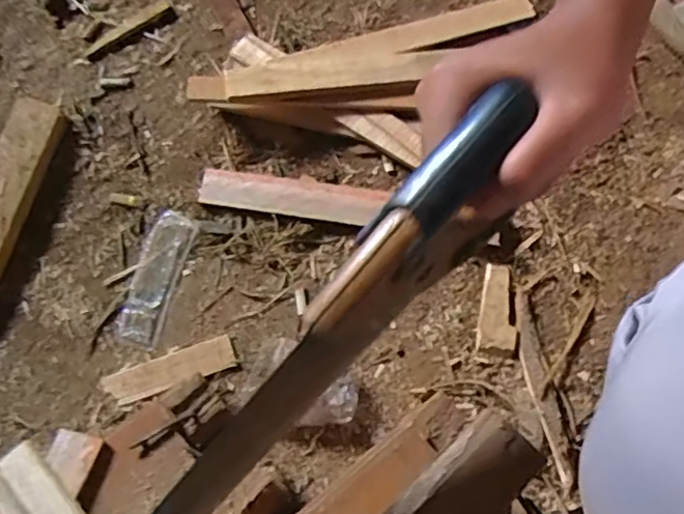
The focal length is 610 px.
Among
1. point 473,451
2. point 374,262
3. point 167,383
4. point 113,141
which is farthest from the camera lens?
point 113,141

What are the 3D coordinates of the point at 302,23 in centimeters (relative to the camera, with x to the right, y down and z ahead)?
(-4.5, -26.1, 68.6)

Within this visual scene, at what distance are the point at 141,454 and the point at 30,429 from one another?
0.465 ft

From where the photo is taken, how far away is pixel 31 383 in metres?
0.576

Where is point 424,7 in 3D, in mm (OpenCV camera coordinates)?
(92, -278, 684)

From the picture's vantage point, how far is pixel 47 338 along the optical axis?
1.935ft

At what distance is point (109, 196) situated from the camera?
62.6cm

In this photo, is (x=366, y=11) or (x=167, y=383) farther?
(x=366, y=11)

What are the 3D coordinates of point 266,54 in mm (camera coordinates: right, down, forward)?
(-79, -214, 647)

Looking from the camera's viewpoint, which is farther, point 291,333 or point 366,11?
point 366,11

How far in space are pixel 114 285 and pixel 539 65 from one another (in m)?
0.466

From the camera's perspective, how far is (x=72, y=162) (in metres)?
0.637

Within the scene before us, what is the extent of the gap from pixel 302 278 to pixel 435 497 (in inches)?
10.35

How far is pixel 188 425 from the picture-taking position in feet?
1.717

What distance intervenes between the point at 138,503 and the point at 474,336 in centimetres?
31.9

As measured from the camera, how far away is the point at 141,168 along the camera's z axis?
636 millimetres

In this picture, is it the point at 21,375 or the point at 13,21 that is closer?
the point at 21,375

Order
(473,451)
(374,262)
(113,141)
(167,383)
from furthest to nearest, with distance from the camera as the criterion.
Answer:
(113,141) → (167,383) → (473,451) → (374,262)

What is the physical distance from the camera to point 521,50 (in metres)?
0.287

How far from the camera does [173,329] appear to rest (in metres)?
0.588

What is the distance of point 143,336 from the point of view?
1.930ft

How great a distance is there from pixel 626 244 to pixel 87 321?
52.6 centimetres

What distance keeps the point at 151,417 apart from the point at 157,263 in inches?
6.34
